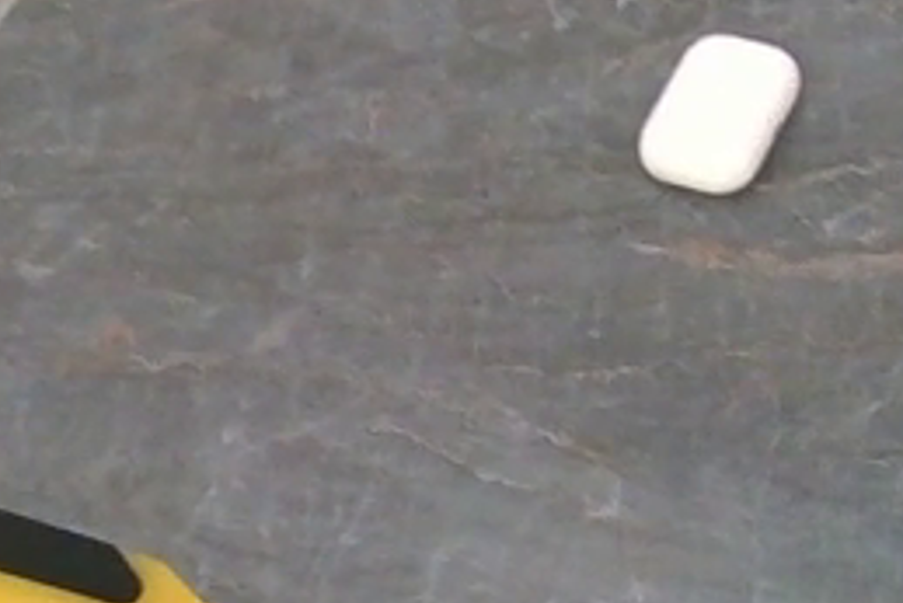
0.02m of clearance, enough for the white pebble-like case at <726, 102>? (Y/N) N
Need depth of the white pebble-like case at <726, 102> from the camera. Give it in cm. About 48.2cm
